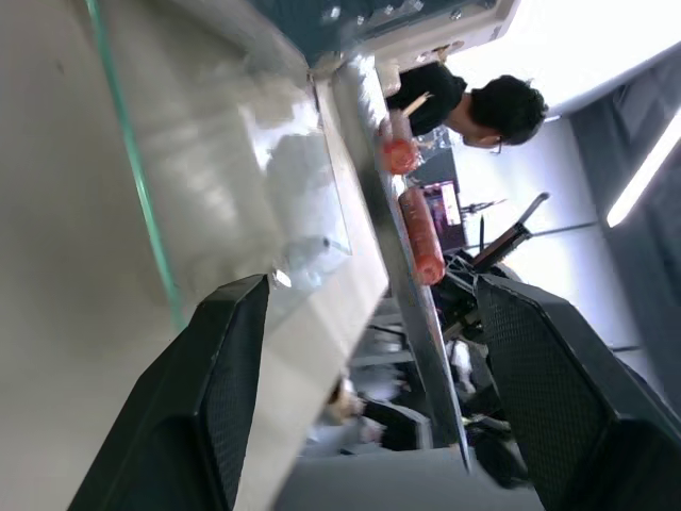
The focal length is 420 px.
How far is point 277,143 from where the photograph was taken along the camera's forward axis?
249 mm

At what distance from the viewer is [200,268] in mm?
164

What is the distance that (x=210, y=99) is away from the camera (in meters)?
0.19

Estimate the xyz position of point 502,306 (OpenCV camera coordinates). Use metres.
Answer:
(0.034, 0.010, 0.087)

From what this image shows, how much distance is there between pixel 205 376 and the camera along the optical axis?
0.06 metres

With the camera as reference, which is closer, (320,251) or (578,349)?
(578,349)

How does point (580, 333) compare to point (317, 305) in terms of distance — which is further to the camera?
point (317, 305)

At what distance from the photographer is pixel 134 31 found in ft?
0.48

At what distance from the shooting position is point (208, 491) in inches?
2.51

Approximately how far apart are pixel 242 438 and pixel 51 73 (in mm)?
111

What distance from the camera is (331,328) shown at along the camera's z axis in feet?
0.94

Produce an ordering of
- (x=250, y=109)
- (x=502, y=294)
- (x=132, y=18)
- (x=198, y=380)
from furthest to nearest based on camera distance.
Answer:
(x=250, y=109), (x=132, y=18), (x=502, y=294), (x=198, y=380)

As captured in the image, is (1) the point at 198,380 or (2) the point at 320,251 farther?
(2) the point at 320,251

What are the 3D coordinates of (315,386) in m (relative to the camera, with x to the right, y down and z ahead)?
(-0.015, 0.077, 0.249)

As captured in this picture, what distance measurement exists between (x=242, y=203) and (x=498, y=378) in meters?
0.15

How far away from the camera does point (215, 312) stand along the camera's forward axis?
0.07m

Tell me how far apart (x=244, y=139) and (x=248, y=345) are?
0.505ft

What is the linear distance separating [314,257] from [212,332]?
0.21m

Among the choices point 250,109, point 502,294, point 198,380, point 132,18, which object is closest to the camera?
point 198,380

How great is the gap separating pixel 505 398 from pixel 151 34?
6.63 inches

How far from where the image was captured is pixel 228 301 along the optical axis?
0.08 meters

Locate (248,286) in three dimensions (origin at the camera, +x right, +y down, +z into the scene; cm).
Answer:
(-1.9, 0.6, 8.8)
